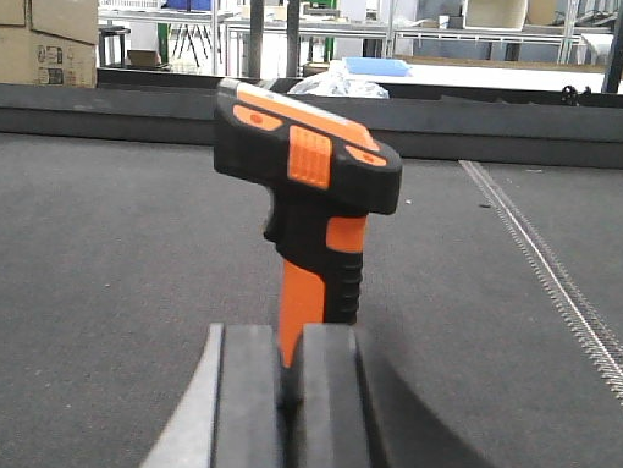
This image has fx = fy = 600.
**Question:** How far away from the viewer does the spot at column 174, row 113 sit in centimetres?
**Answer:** 91.7 cm

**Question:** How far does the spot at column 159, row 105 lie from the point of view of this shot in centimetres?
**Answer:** 91.4 cm

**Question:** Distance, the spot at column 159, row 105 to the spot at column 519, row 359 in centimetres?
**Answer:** 67.6 cm

